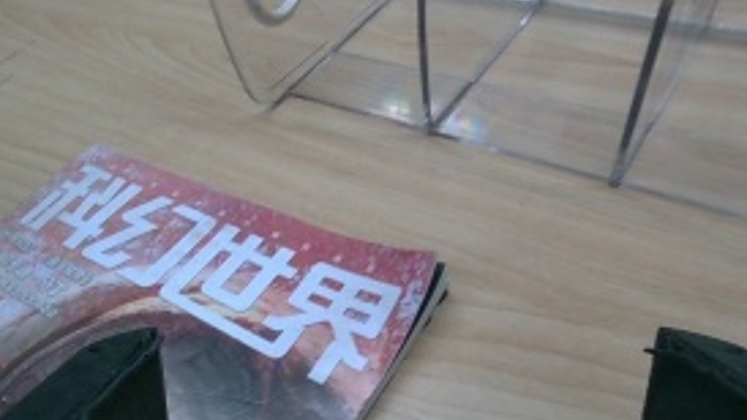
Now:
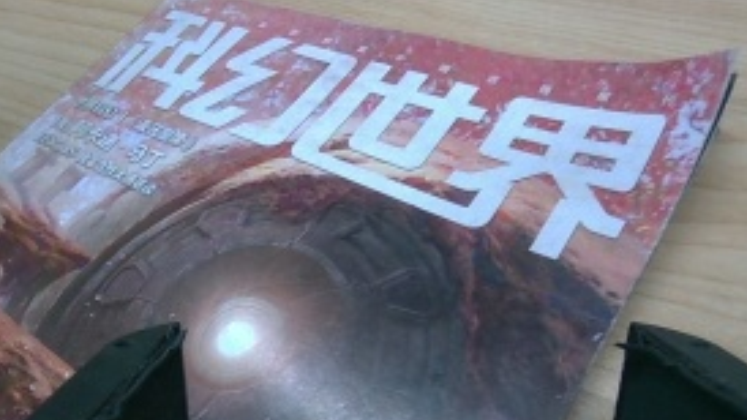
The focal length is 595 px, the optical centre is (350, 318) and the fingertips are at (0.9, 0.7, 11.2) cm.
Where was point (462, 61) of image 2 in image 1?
[288, 230]
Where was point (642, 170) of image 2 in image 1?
[383, 324]
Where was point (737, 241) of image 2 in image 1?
[442, 374]
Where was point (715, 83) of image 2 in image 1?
[427, 271]
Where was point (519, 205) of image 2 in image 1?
[306, 344]
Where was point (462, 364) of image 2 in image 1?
out of view
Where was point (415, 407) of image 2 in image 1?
out of view
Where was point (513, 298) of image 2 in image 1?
[291, 411]
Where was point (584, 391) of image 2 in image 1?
out of view
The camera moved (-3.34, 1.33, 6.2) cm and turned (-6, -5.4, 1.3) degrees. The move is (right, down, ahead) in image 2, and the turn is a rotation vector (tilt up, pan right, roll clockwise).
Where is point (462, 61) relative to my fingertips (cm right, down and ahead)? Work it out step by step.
Match in image 1: (288, 230)
Lens distortion: small
Without the rotation = (288, 230) rotated by (6, 5.4, -1.3) degrees = (341, 167)
Parallax in x = 341 - 462 = -121 px
Pixels from centre = 341 - 350 = -9 px
Depth = (focal length * move right - pixels from centre * move ahead) / parallax = (595 * (-3.34) - (-9) * 6.2) / (-121) = (-1987.3 - (-55.8)) / (-121) = -1931.5 / (-121) = 16.0 cm
Right of the camera = (x - centre x) * depth / focal length = (462 - 350) * 16.0 / 595 = 3.0 cm
Down from the camera = (y - centre y) * depth / focal length = (61 - 318) * 16.0 / 595 = -6.9 cm
From the fingertips = (right, down, depth) - fingertips = (3.0, -6.9, 16.0) - (0.9, 0.7, 11.2) = (2.1, -7.6, 4.8) cm
Would closing now pinch that exact spot? no
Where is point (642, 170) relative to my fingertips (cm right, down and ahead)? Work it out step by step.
Match in image 1: (383, 324)
Lens distortion: small
Without the rotation = (383, 324) rotated by (6, 5.4, -1.3) degrees = (439, 260)
Parallax in x = 439 - 642 = -203 px
Pixels from centre = 439 - 350 = 89 px
Depth = (focal length * move right - pixels from centre * move ahead) / parallax = (595 * (-3.34) - 89 * 6.2) / (-203) = (-1987.3 - 551.8) / (-203) = -2539.1 / (-203) = 12.5 cm
Right of the camera = (x - centre x) * depth / focal length = (642 - 350) * 12.5 / 595 = 6.1 cm
Down from the camera = (y - centre y) * depth / focal length = (170 - 318) * 12.5 / 595 = -3.1 cm
From the fingertips = (right, down, depth) - fingertips = (6.1, -3.1, 12.5) - (0.9, 0.7, 11.2) = (5.2, -3.8, 1.3) cm
Would closing now pinch that exact spot? no
